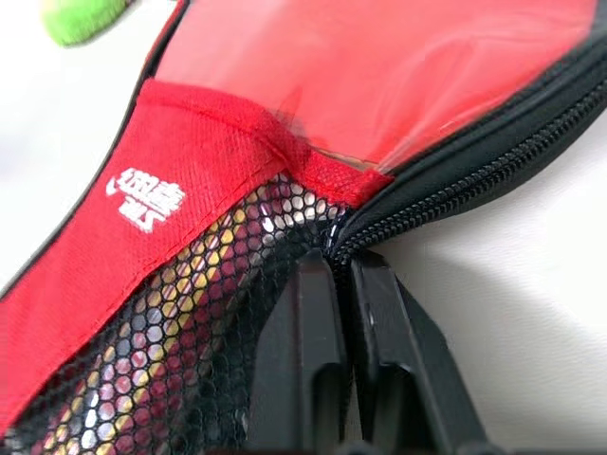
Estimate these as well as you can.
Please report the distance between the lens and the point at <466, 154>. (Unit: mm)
80 millimetres.
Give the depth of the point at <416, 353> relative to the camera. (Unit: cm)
6.2 centimetres.
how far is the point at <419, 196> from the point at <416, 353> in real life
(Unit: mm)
35 millimetres.
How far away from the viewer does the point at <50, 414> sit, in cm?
10.5 centimetres.
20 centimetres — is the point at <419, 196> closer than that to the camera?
Yep.
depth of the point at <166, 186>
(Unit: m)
0.114 metres.
